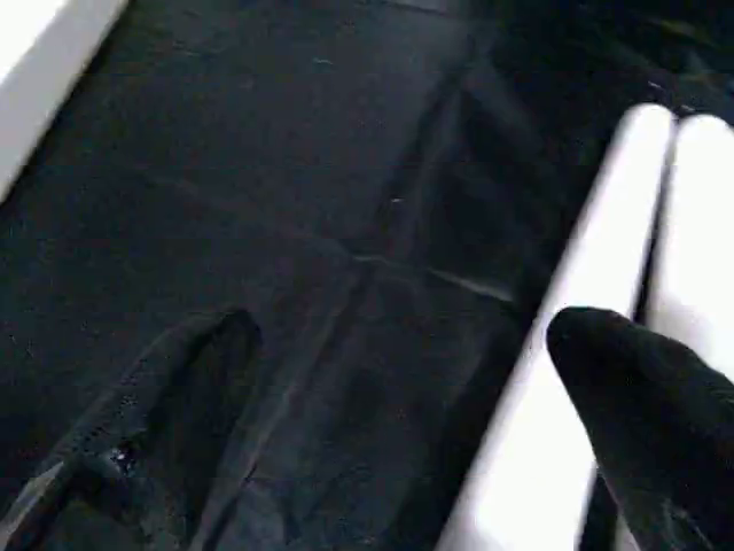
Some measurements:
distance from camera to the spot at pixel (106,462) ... 6.0 cm
